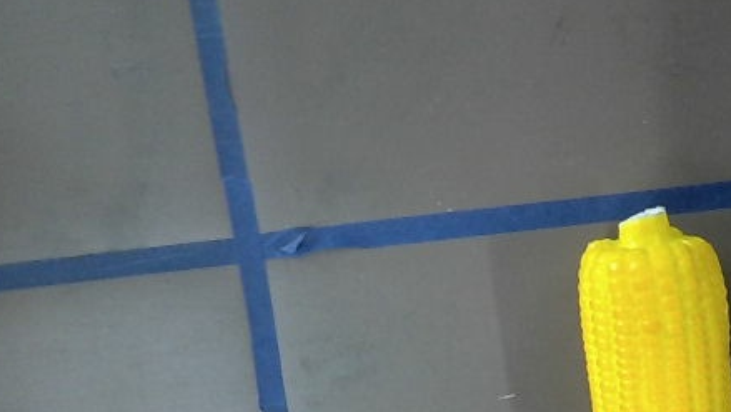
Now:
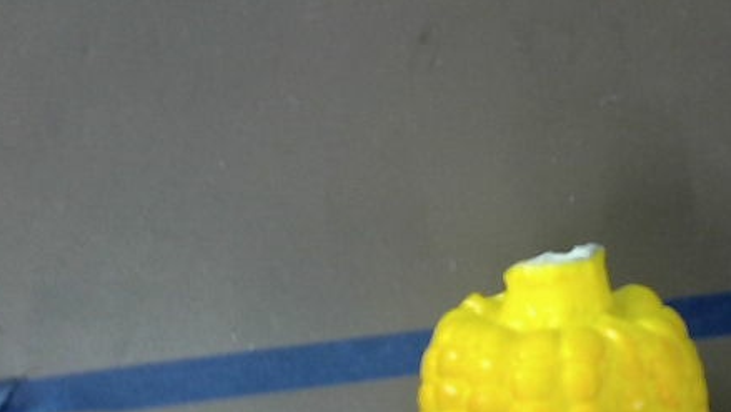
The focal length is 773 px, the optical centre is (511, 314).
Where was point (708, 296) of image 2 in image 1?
[726, 182]
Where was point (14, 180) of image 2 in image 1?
[315, 107]
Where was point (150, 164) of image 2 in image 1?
[395, 97]
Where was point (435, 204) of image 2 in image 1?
[562, 123]
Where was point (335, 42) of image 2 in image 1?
[507, 25]
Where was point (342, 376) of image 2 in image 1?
[502, 229]
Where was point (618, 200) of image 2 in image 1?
[673, 122]
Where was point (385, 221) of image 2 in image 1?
[532, 133]
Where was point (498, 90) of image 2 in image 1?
[603, 55]
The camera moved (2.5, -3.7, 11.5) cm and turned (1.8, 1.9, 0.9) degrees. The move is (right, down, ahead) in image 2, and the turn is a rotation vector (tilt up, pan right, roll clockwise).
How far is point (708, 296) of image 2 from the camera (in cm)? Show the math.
In image 1: (726, 182)
Lens distortion: small
With the camera's turn undone = (726, 182) rotated by (-1.8, -1.9, -0.9) degrees = (696, 205)
Parallax in y = 205 - 296 = -91 px
Pixels from centre = 205 - 314 = -109 px
Depth = (focal length · move down - pixels from centre · move ahead) / parallax = (773 · (-3.7) - (-109) · 11.5) / (-91) = (-2860.1 - (-1253.5)) / (-91) = -1606.6 / (-91) = 17.7 cm
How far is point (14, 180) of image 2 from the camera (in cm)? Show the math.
In image 1: (315, 107)
Lens distortion: small
With the camera's turn undone = (315, 107) rotated by (-1.8, -1.9, -0.9) degrees = (286, 134)
Parallax in x = 286 - 14 = 272 px
Pixels from centre = 286 - 511 = -225 px
Depth = (focal length · move right - pixels from centre · move ahead) / parallax = (773 · 2.5 - (-225) · 11.5) / 272 = (1932.5 - (-2587.5)) / 272 = 4520 / 272 = 16.6 cm
